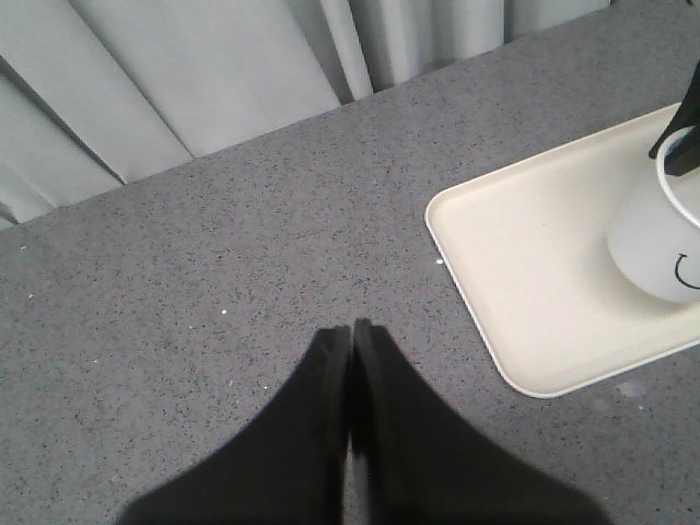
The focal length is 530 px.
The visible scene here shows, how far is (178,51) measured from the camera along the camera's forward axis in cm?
55.3

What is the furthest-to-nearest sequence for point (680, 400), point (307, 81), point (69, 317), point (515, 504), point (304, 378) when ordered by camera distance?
point (307, 81) > point (69, 317) > point (680, 400) > point (304, 378) > point (515, 504)

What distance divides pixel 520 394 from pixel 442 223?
0.578 feet

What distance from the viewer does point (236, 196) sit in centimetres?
60.6

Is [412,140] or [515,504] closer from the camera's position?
[515,504]

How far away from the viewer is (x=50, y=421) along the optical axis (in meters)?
0.494

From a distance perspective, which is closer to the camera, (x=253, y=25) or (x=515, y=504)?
(x=515, y=504)

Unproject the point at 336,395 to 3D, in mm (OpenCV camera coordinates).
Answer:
(-2, 25, 85)

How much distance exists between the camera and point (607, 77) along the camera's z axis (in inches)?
23.07

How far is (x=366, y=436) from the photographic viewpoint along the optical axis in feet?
0.280

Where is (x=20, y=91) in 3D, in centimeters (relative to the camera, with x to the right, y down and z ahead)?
(-32.3, -14.3, 52.8)

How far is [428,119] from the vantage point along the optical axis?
612mm

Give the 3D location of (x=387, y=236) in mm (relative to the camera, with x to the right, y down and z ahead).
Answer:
(37, -1, 532)

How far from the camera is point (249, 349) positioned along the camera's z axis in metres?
0.493

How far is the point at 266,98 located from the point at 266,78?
28 millimetres

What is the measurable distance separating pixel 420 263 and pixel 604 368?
6.90 inches

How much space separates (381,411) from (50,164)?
0.629 m

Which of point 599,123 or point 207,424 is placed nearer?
point 207,424

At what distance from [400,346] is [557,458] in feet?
0.475

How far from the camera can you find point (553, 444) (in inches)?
15.47

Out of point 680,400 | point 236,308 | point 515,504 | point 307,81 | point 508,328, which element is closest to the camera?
point 515,504

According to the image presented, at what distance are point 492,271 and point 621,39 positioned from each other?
0.339 meters

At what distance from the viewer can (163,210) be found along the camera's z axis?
2.029 feet
